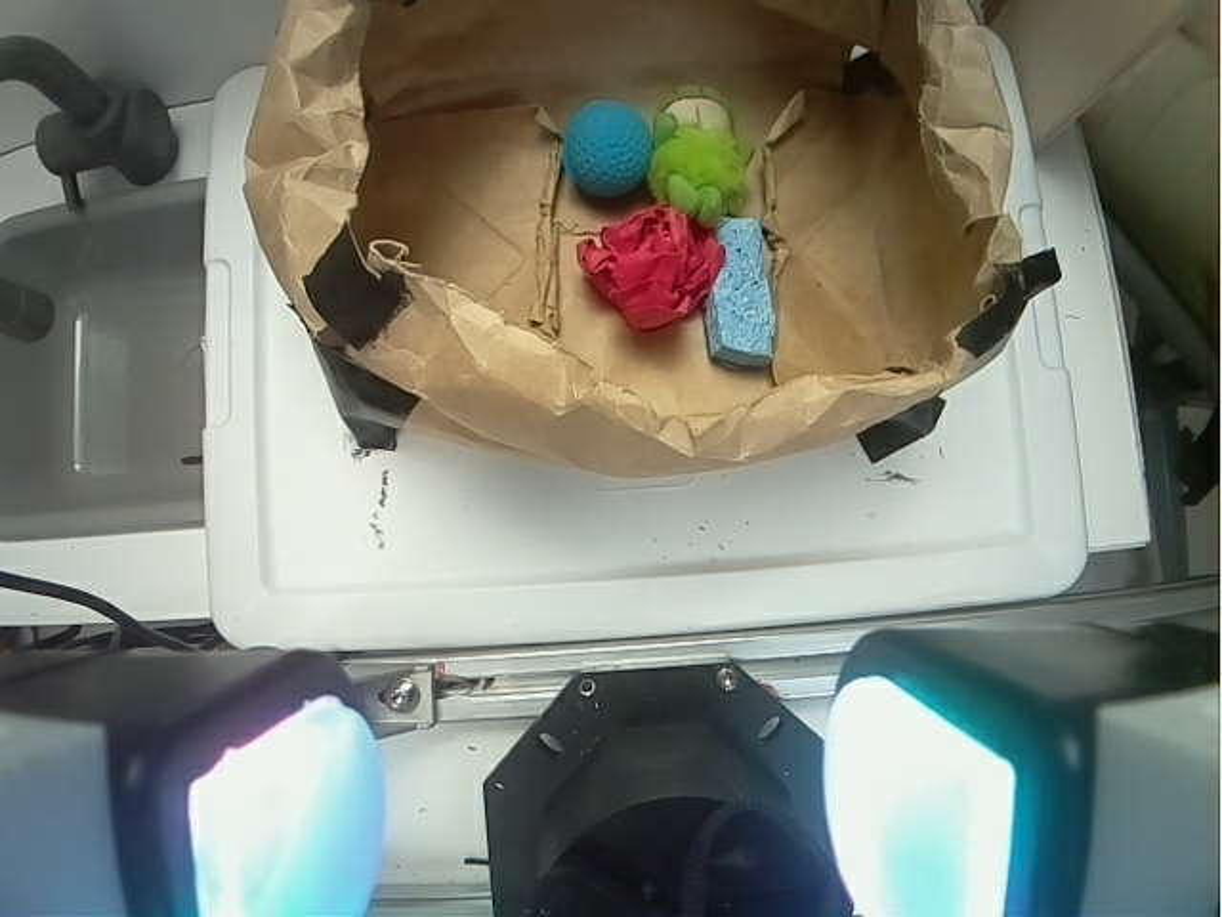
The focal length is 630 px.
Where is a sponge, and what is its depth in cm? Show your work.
Location: (739, 319)
Endpoints: (739, 218), (739, 367)
Size in pixels = 367 - 218 = 149 px
Actual size ≈ 6.7 cm
Distance = focal length * actual size / size in pixels = 630 * 6.7 / 149 = 28.3 cm
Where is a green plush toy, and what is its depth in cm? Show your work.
Location: (697, 170)
Endpoints: (654, 145), (746, 165)
Size in pixels = sqrt((746 - 654)^2 + (165 - 145)^2) = 94 px
Actual size ≈ 4.1 cm
Distance = focal length * actual size / size in pixels = 630 * 4.1 / 94 = 27.5 cm
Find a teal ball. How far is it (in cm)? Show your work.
Location: (608, 142)
Endpoints: (608, 102), (608, 195)
Size in pixels = 195 - 102 = 93 px
Actual size ≈ 3.9 cm
Distance = focal length * actual size / size in pixels = 630 * 3.9 / 93 = 26.4 cm
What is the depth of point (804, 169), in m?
0.292
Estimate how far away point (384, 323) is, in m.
0.180
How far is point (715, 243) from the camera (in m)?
0.268
